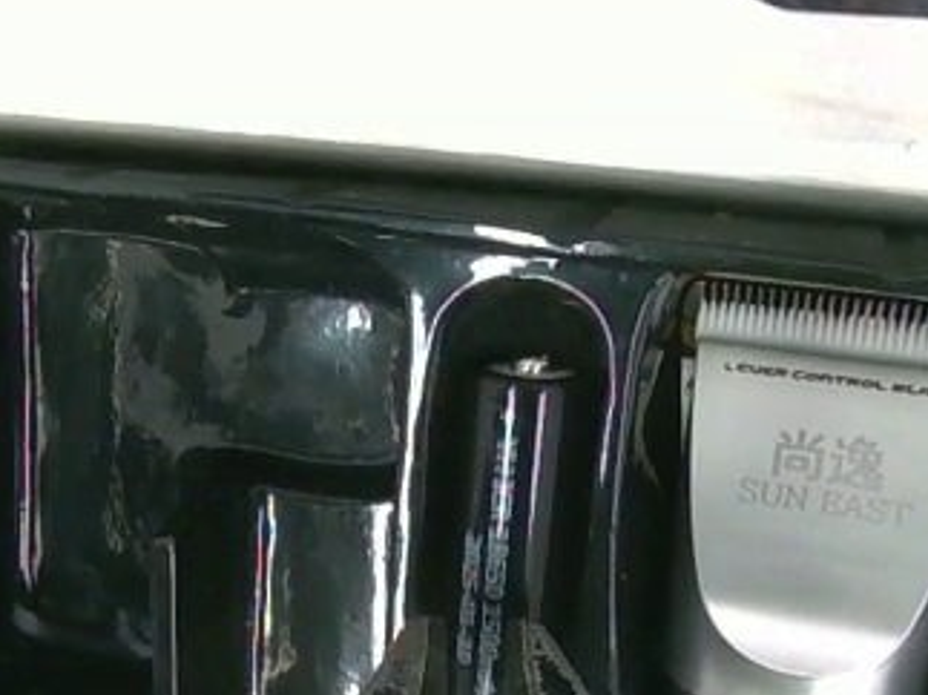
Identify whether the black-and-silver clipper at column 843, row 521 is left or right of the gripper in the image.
Right

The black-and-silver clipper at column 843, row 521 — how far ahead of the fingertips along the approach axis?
1.0 cm

